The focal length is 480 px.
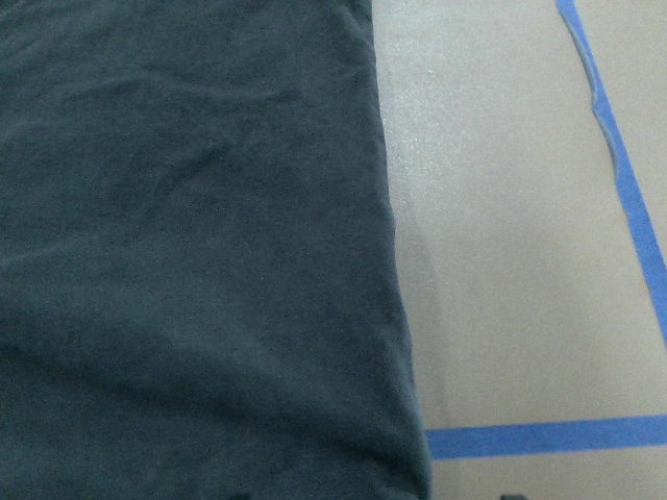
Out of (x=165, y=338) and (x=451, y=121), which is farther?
(x=451, y=121)

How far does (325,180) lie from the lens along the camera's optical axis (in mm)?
206

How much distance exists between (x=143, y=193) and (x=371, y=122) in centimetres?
10.5

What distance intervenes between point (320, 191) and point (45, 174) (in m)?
0.12

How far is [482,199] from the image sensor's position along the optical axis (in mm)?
208

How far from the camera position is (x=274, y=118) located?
222 mm

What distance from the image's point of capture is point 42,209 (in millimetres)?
202

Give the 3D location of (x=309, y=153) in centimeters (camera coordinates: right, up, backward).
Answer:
(-1.1, 4.2, -21.3)

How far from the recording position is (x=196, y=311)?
0.18m

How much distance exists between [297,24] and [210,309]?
0.505 feet

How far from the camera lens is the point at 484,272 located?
0.637 feet

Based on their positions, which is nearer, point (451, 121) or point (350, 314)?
point (350, 314)

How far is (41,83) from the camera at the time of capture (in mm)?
230

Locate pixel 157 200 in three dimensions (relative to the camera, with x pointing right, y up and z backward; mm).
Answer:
(-75, 20, -205)

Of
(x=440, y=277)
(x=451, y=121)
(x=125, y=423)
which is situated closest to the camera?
(x=125, y=423)

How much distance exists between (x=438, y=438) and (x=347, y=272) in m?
0.07

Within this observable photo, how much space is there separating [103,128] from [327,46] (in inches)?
4.46

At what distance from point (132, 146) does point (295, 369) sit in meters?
0.13

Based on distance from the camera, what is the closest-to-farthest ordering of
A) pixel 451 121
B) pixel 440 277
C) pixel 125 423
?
pixel 125 423 → pixel 440 277 → pixel 451 121

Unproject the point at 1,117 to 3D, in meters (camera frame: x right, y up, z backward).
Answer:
(-0.154, 0.061, -0.222)

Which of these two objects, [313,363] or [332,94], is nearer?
[313,363]

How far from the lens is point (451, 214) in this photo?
0.20 m

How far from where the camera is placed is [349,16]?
24.6cm
